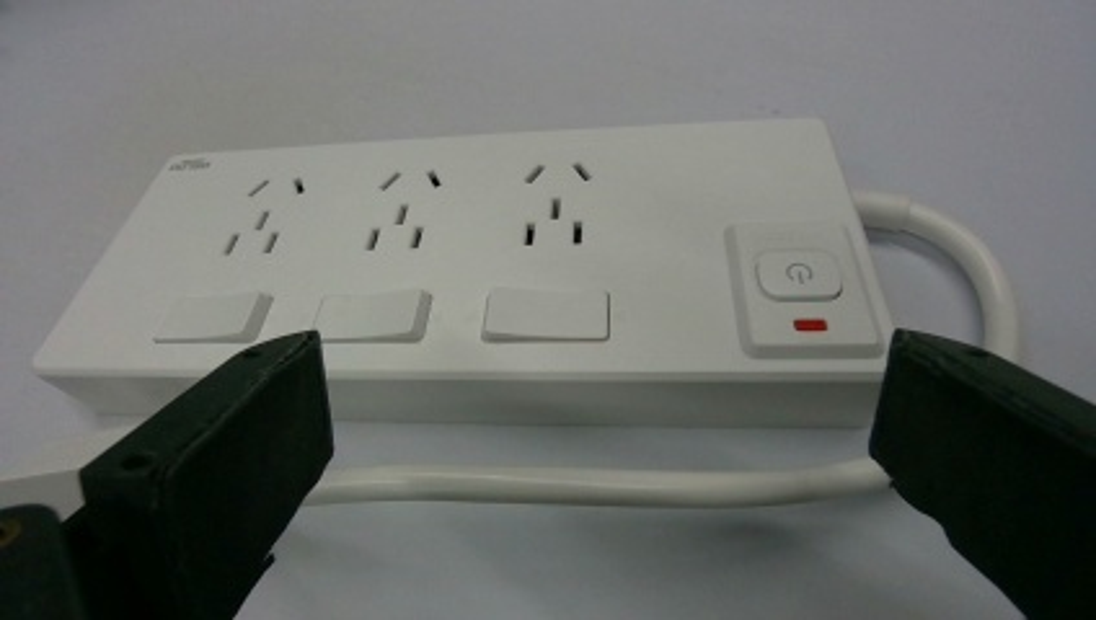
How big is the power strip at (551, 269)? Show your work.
Physical size ≈ 20.9 cm
Edge pixels: (98, 263), (873, 274)
Size in the image = √((873 - 98)² + (274 - 263)²) = 775 px
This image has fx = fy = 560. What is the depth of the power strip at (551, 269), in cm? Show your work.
Depth = focal length × physical size / size in the image = 560 × 20.9 / 775 = 15.1 cm
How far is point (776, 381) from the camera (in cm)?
12.0
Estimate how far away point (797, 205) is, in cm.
14.4
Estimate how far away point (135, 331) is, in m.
0.146
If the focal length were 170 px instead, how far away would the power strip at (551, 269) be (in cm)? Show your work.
Depth = focal length × physical size / size in the image = 170 × 20.9 / 775 = 4.6 cm
